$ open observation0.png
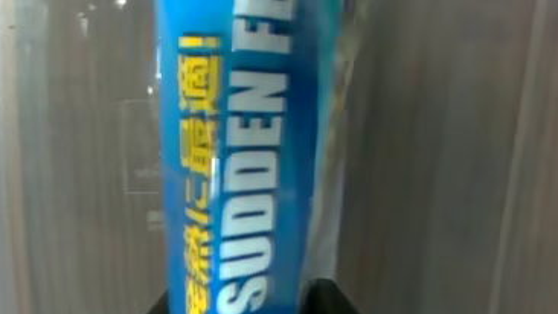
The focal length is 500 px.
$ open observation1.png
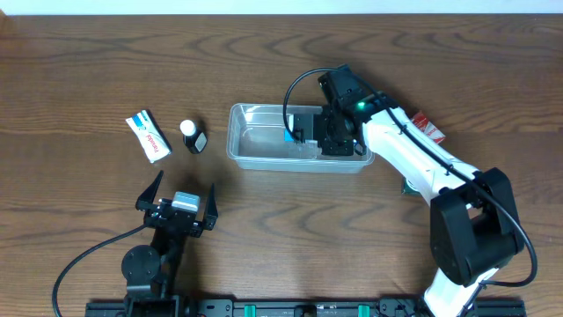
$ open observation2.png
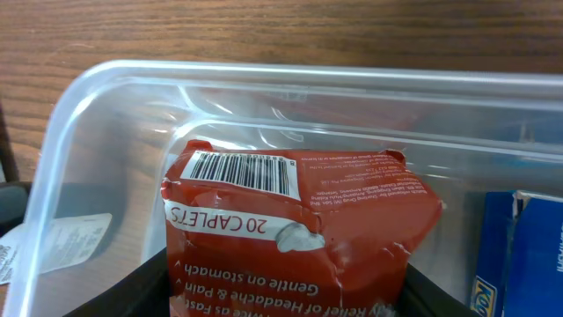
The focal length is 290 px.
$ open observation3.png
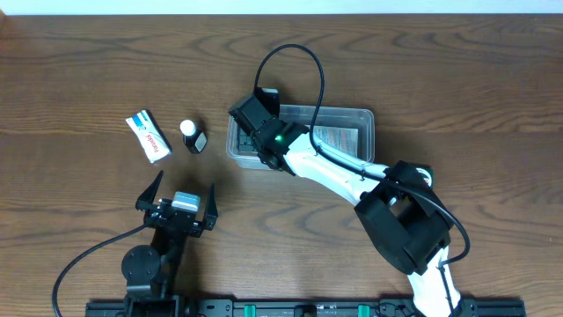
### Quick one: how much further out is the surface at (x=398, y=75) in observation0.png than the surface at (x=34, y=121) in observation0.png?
28 millimeters.

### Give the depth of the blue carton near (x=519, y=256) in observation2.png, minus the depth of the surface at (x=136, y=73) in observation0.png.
-55 millimeters.

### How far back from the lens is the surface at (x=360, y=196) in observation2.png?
71 millimeters.

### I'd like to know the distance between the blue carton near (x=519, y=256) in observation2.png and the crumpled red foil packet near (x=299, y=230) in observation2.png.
81 millimeters.

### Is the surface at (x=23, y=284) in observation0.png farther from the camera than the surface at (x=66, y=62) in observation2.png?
No.

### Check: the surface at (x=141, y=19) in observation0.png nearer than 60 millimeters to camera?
No.

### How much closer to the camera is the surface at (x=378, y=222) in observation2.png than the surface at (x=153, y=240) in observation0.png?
93 millimeters.

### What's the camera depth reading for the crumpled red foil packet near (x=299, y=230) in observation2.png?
64 millimeters.

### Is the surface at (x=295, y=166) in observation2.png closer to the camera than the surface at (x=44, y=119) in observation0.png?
Yes.

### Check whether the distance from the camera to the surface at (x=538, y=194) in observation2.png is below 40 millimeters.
No.

